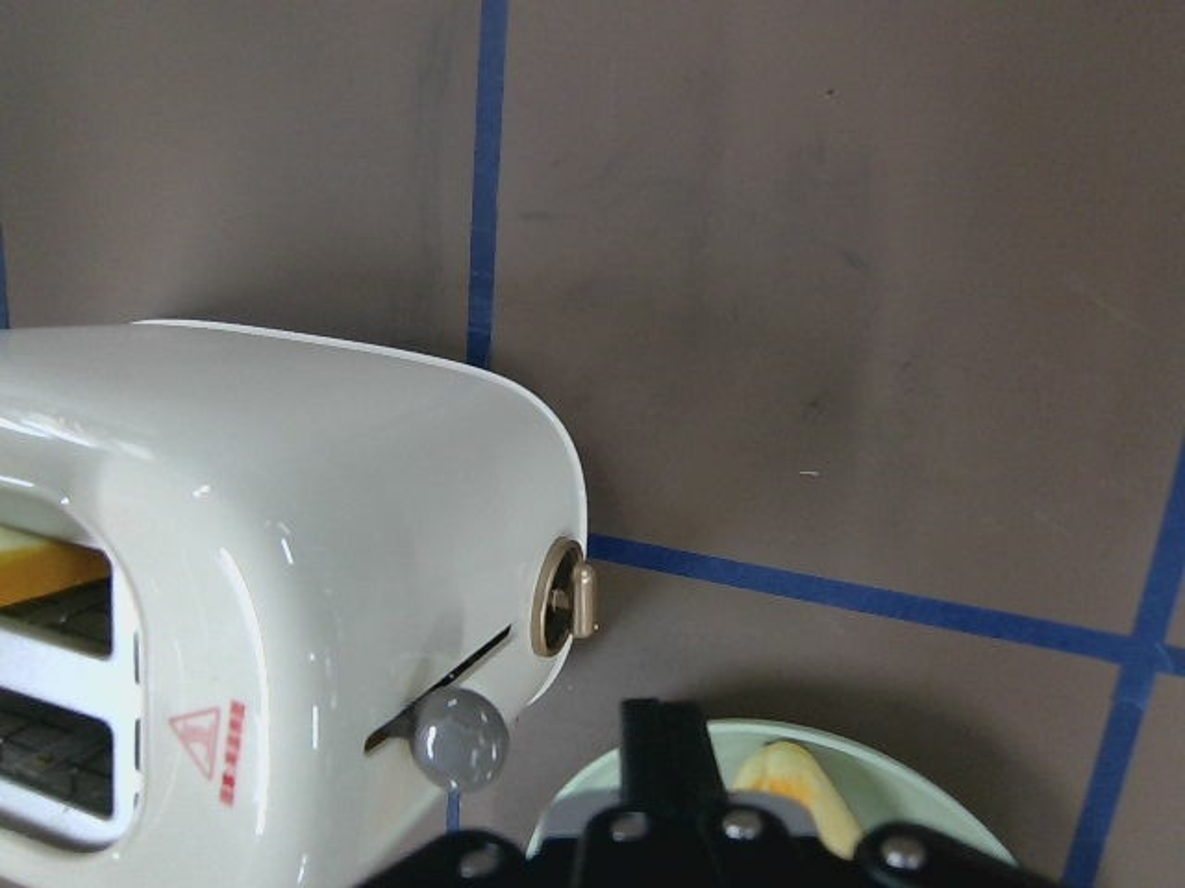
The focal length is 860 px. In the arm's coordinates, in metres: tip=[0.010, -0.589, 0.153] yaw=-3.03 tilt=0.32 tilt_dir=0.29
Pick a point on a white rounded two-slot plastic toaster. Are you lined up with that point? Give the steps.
White rounded two-slot plastic toaster: at (336, 528)
Spot straight below the gripper: (764, 536)
Gap right in the image ≈ -0.072 m
Gap up in the image ≈ 0.036 m
Image right, in the arm's axes = (cos(yaw), sin(yaw)) = (cos(-3.03), sin(-3.03)) = (-0.994, -0.111)
Image up, in the arm's axes = (-sin(yaw), cos(yaw)) = (0.111, -0.994)
Move = gap right × image right + gap up × image up = -0.072 × (-0.994, -0.111) + 0.036 × (0.111, -0.994) = (0.076, -0.028) m
New position = tip + move = (0.010, -0.589) + (0.076, -0.028) = (0.086, -0.617) m
Distance to move = √(0.076² + (-0.028)²) = 0.081 m
Lined up (within 0.02 m)? 0.081 ≥ 0.02, so no
